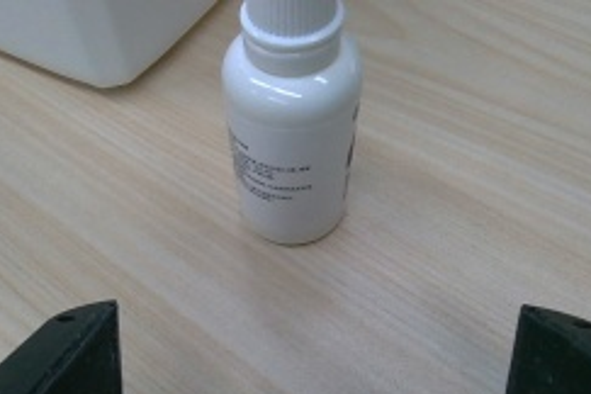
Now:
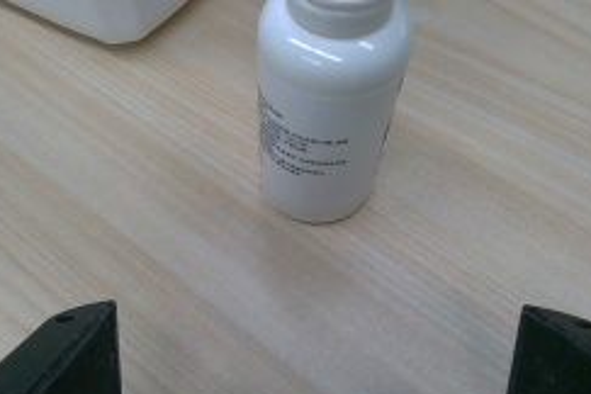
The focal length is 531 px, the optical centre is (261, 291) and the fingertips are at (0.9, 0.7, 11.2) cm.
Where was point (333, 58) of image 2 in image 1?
[291, 94]
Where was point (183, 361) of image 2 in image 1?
[168, 377]
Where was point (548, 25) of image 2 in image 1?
[511, 50]
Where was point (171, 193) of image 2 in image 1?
[157, 222]
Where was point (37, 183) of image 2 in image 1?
[35, 218]
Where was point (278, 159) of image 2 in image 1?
[250, 186]
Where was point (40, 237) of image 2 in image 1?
[37, 267]
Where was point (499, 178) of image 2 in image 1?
[466, 196]
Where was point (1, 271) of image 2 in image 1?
[1, 299]
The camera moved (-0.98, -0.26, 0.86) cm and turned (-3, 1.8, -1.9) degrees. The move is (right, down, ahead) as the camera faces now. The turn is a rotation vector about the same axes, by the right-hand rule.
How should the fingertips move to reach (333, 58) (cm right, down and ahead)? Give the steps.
In image 1: (291, 94)
Lens distortion: small
Without the rotation = (291, 94) rotated by (3, -1.8, 1.9) degrees = (282, 63)
Disparity in x = 282 - 333 = -51 px
Pixels from centre = 282 - 261 = 21 px
Depth = (focal length * move right - pixels from centre * move ahead) / disparity = (531 * (-0.98) - 21 * 0.86) / (-51) = (-520.38 - 18.06) / (-51) = -538.44 / (-51) = 10.6 cm
Right of the camera = (x - centre x) * depth / focal length = (333 - 261) * 10.6 / 531 = 1.4 cm
Down from the camera = (y - centre y) * depth / focal length = (58 - 291) * 10.6 / 531 = -4.7 cm
From the fingertips = (right, down, depth) - fingertips = (1.4, -4.7, 10.6) - (0.9, 0.7, 11.2) = (0.5, -5.4, -0.6) cm
Between the fingers? no
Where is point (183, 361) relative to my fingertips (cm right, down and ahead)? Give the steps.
In image 1: (168, 377)
Lens distortion: small
Without the rotation = (168, 377) rotated by (3, -1.8, 1.9) degrees = (149, 346)
Disparity in x = 149 - 183 = -34 px
Pixels from centre = 149 - 261 = -112 px
Depth = (focal length * move right - pixels from centre * move ahead) / disparity = (531 * (-0.98) - (-112) * 0.86) / (-34) = (-520.38 - (-96.32)) / (-34) = -424.06 / (-34) = 12.5 cm
Right of the camera = (x - centre x) * depth / focal length = (183 - 261) * 12.5 / 531 = -1.8 cm
Down from the camera = (y - centre y) * depth / focal length = (361 - 291) * 12.5 / 531 = 1.6 cm
From the fingertips = (right, down, depth) - fingertips = (-1.8, 1.6, 12.5) - (0.9, 0.7, 11.2) = (-2.7, 0.9, 1.3) cm
Between the fingers? maybe
